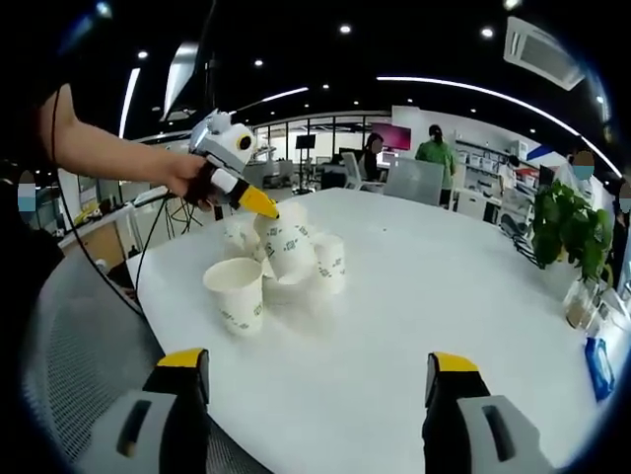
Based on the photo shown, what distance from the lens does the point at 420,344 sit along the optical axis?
9.13 inches

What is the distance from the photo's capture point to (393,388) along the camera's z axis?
0.179 m

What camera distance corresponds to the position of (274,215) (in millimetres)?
235

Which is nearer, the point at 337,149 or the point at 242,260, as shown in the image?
the point at 242,260

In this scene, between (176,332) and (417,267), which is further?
(417,267)

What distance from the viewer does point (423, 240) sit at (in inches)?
21.64

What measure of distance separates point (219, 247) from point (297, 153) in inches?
207.08

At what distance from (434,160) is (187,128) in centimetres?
608.1

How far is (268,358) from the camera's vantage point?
218 mm

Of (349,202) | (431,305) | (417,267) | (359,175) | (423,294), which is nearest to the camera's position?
(431,305)

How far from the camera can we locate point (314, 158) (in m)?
5.032

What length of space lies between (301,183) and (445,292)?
476.8 centimetres

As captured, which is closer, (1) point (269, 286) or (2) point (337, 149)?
(1) point (269, 286)

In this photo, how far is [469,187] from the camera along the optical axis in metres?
2.783

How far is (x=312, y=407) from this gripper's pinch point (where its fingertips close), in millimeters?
104

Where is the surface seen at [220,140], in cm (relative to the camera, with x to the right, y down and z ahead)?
(-13.3, -15.7, 23.7)

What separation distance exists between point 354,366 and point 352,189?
7.751 ft

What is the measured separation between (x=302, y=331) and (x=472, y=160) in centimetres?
504.5

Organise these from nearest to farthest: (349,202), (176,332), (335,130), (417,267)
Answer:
(176,332) → (417,267) → (349,202) → (335,130)

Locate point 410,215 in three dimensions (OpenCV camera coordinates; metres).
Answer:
(0.388, -0.155, 0.781)

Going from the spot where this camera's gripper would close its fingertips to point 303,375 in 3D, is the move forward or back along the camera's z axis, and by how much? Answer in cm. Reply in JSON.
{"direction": "forward", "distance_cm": 7.2}

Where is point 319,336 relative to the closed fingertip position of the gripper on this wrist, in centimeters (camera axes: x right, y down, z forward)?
(-0.6, 5.1, 12.6)

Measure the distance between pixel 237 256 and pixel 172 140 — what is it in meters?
6.437

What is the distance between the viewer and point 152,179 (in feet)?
0.762

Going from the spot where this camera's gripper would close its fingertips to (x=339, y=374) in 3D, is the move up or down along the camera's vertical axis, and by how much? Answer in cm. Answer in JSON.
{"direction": "down", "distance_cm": 7.8}

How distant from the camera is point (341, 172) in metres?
3.980

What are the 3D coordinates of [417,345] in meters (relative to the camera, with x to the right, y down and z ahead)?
(0.133, 0.120, 0.231)
